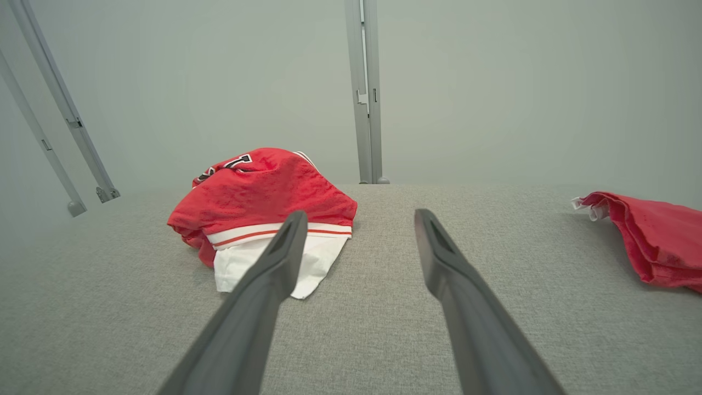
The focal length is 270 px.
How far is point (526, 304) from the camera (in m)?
0.238
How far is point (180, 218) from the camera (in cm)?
26.9
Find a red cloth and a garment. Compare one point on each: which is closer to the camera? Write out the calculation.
Red cloth: pixel (652, 235), depth ≈ 24.0 cm
Garment: pixel (263, 191), depth ≈ 29.5 cm
Comparison: 24.0 < 29.5
Closer to the camera: red cloth
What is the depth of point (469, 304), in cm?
6.9
